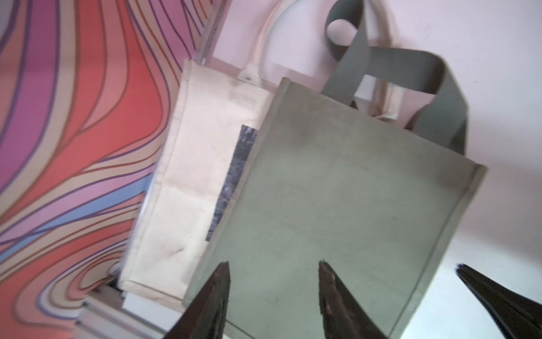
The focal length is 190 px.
How far is the green bag at x=337, y=190 from where the picture was taken, in centimetres? Reply in plain English.

24.0 cm from the camera.

tcp to the cream canvas bag at x=199, y=176 along the approach axis, how far
Answer in centimetres. Reply in plain English.

Close to 17.8 cm.

In which direction and by how much should the end effector translate sideways to align with the green bag at x=337, y=190, in centimetres? Reply in plain English.

That's 8.3 cm to the right.

Tell me if the cream canvas bag at x=199, y=176 is further right than the fingers. Reply YES or NO.

NO

